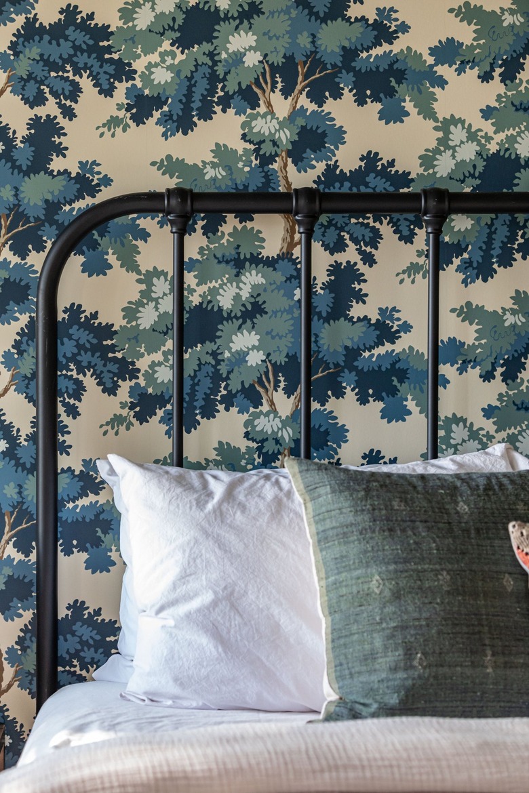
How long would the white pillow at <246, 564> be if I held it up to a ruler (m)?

0.75

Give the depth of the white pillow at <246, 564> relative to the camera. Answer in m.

1.80

